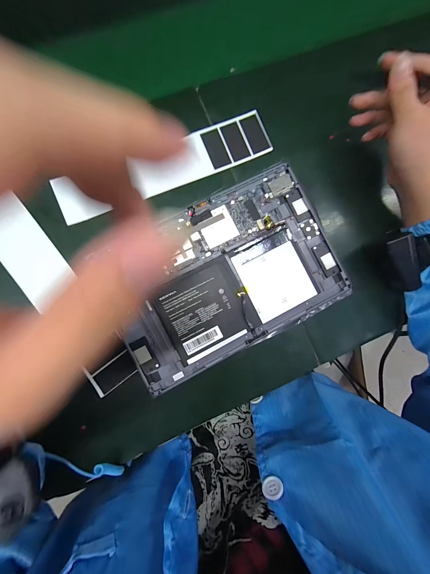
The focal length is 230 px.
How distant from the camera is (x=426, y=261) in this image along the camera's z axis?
26.5cm

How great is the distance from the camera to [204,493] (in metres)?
0.245

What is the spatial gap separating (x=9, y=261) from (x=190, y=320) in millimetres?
234

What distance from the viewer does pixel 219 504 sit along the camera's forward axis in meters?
0.242

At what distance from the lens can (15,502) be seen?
116mm

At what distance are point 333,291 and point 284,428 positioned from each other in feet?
0.581

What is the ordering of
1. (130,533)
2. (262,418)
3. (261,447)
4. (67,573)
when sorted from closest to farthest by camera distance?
1. (67,573)
2. (130,533)
3. (261,447)
4. (262,418)

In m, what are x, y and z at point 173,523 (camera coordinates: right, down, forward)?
(-0.035, 0.197, 0.190)

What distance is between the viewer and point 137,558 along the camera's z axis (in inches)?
6.91

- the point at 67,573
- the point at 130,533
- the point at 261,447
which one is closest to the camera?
the point at 67,573

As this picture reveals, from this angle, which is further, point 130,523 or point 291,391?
point 291,391

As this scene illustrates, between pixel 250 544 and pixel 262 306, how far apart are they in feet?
0.648

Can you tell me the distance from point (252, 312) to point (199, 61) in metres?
0.386

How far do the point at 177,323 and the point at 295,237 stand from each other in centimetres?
16.8

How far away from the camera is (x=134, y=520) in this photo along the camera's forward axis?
20.2 cm

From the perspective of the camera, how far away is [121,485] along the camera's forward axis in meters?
0.247

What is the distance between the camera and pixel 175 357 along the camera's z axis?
9.80 inches

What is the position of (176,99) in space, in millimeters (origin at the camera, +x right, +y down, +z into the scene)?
(-50, -242, 295)

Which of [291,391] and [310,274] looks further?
[291,391]

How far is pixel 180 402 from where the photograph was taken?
287mm

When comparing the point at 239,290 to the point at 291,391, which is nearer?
the point at 239,290

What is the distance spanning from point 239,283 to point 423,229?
0.711 ft

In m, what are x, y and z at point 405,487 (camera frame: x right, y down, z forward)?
(0.155, 0.163, 0.186)
